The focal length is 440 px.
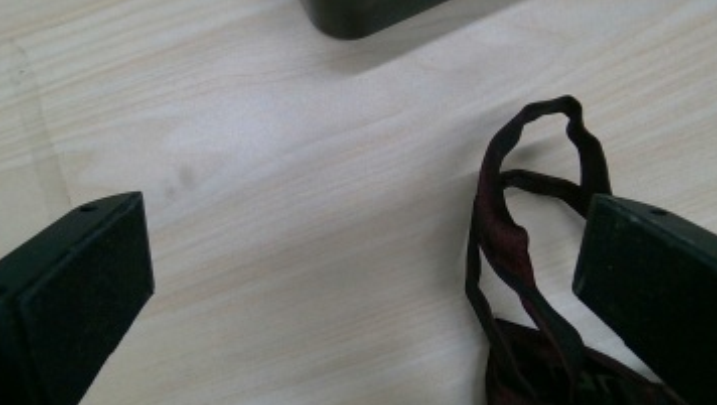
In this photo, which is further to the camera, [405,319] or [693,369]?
[405,319]

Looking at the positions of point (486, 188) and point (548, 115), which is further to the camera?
point (548, 115)

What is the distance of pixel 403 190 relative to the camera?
16.6cm

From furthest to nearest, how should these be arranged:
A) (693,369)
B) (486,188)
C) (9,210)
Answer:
(9,210), (486,188), (693,369)

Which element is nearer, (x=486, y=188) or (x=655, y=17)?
(x=486, y=188)

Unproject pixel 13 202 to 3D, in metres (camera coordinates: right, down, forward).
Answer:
(-0.137, 0.000, 0.163)

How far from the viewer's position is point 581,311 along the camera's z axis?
0.528 feet

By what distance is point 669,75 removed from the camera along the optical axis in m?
0.175

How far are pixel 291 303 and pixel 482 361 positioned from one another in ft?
0.235

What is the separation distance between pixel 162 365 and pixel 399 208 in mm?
105

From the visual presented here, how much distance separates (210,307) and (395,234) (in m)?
0.074

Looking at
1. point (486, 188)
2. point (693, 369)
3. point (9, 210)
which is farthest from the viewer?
point (9, 210)

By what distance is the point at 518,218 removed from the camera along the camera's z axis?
16.5cm

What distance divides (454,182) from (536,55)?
0.061m

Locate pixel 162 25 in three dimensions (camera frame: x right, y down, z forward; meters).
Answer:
(-0.081, -0.073, 0.175)

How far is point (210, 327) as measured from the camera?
0.513ft

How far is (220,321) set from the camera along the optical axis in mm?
157

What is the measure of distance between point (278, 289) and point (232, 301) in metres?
0.018

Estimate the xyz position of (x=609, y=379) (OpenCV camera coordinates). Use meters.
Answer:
(0.083, 0.059, 0.148)

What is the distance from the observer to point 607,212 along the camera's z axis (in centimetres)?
8.7

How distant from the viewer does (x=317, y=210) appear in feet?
0.538

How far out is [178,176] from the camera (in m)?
0.165

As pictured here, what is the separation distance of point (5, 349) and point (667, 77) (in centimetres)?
21.5
